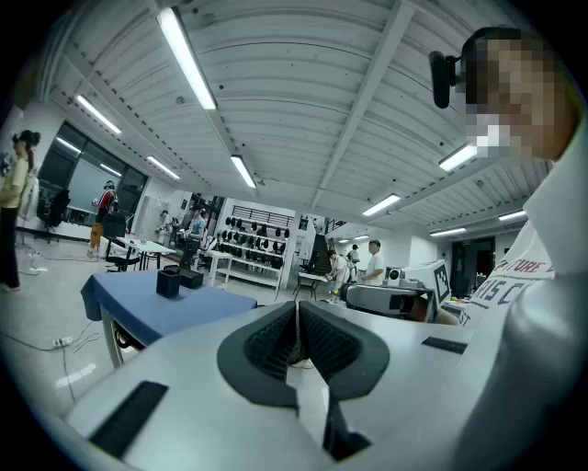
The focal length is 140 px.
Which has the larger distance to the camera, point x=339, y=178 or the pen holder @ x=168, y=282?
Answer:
Point x=339, y=178
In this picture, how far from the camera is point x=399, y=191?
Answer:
2.50 m
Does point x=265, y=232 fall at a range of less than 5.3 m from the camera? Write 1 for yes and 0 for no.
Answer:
1
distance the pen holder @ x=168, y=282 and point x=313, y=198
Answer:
3.83 m
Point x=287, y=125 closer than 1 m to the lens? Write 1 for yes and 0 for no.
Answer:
0
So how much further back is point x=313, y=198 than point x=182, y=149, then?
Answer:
1.54 m
